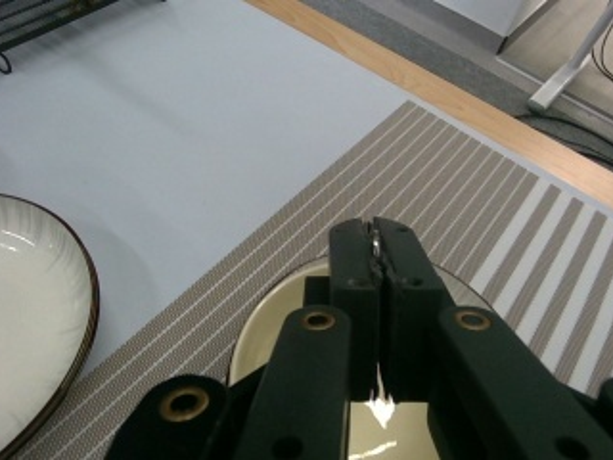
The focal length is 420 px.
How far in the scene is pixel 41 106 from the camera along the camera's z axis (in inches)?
14.98

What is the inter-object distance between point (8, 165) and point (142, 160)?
0.101 meters

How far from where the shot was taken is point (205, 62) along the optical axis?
1.425ft

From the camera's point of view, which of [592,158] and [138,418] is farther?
[592,158]

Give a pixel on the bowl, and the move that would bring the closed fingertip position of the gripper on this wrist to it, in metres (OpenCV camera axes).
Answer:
(255,340), offset (-0.041, 0.048, 0.102)

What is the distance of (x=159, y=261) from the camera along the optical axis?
0.304m

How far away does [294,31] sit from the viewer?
480mm

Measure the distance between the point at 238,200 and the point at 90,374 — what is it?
0.158 meters

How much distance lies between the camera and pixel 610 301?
313 mm

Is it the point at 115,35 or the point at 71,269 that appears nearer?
the point at 71,269

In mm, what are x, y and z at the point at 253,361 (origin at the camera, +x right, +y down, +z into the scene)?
(-26, 66, 212)

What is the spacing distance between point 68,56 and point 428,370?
47.2 cm

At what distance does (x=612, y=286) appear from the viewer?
32.0 cm

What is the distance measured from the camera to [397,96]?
430mm

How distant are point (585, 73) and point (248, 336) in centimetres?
194.5

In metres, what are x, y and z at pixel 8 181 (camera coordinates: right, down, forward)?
(-0.231, -0.038, 0.333)

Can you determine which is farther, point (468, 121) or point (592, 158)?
point (592, 158)

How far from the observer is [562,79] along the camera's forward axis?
1498mm
